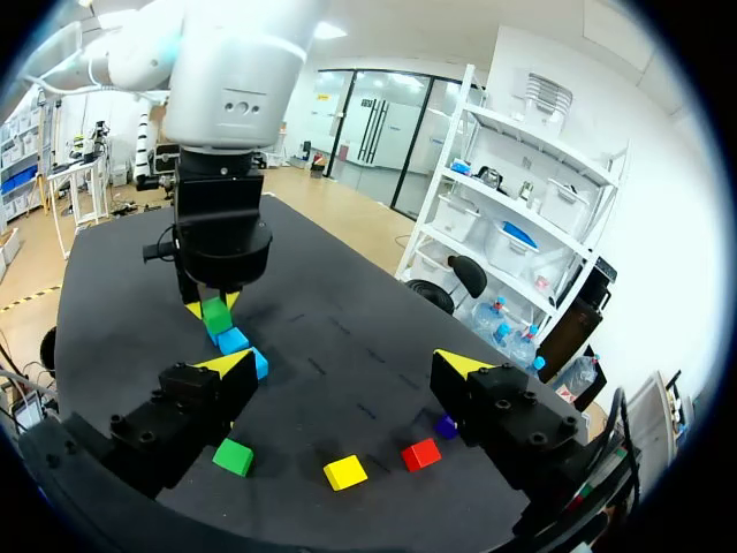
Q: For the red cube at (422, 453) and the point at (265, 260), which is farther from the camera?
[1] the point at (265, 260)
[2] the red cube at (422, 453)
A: [2]
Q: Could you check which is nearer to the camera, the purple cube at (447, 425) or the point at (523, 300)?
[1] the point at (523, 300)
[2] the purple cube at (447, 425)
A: [2]
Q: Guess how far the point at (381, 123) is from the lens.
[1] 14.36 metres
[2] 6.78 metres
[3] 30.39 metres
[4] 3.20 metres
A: [4]
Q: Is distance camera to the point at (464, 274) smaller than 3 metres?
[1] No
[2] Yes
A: [2]
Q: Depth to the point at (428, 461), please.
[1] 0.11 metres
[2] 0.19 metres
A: [2]
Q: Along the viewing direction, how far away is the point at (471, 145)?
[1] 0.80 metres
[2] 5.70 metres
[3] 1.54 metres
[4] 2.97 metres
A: [3]
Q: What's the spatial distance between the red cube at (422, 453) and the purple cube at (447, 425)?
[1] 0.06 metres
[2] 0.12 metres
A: [1]
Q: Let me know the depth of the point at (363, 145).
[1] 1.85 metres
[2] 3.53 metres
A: [2]
